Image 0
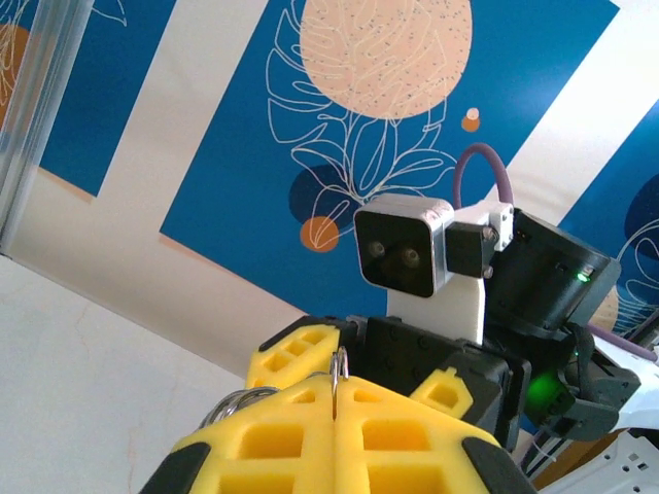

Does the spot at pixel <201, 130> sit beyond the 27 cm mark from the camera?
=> Yes
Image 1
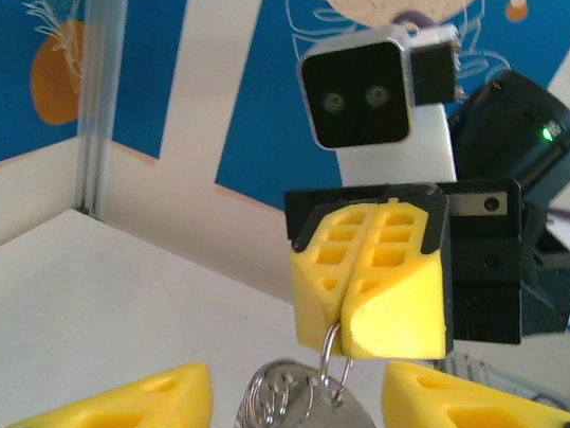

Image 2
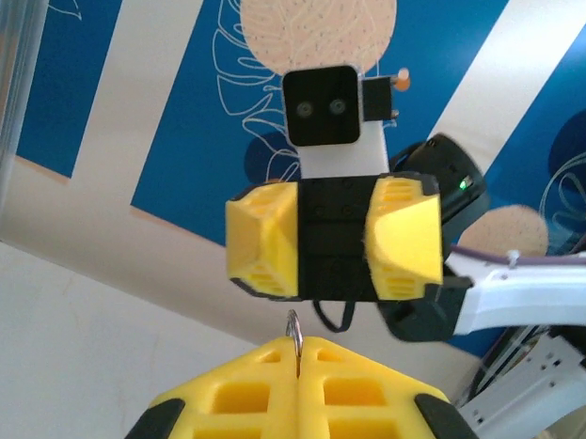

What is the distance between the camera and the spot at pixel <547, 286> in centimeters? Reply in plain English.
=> The spot at pixel <547, 286> is at a depth of 30.9 cm.
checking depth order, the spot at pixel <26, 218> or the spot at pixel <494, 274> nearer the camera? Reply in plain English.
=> The nearer to the camera, of the spot at pixel <26, 218> and the spot at pixel <494, 274>, is the spot at pixel <494, 274>.
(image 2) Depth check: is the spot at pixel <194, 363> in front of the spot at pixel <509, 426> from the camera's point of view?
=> No
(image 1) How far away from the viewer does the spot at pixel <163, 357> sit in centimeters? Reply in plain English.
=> The distance from the camera to the spot at pixel <163, 357> is 54.3 cm.
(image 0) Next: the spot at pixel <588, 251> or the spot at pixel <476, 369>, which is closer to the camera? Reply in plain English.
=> Of the spot at pixel <588, 251> and the spot at pixel <476, 369>, the one in front from the camera's view is the spot at pixel <476, 369>.
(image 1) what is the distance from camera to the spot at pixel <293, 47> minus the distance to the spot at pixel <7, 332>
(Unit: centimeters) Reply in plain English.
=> The front-to-back separation from the spot at pixel <7, 332> back to the spot at pixel <293, 47> is 11.6 cm.
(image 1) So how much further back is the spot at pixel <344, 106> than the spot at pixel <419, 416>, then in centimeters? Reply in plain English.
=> Subtracting the depth of the spot at pixel <419, 416> from that of the spot at pixel <344, 106> gives 10.4 cm.
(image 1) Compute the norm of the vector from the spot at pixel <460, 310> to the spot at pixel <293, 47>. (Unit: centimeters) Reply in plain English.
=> The distance separating the spot at pixel <460, 310> and the spot at pixel <293, 47> is roughly 53.9 cm.
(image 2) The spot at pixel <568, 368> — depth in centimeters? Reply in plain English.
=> The depth of the spot at pixel <568, 368> is 37.0 cm.
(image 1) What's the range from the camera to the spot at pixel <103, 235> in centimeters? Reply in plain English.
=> The spot at pixel <103, 235> is at a depth of 72.6 cm.
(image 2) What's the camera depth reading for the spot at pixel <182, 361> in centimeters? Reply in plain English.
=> The spot at pixel <182, 361> sits 57.5 cm from the camera.
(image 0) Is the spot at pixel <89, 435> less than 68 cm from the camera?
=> Yes
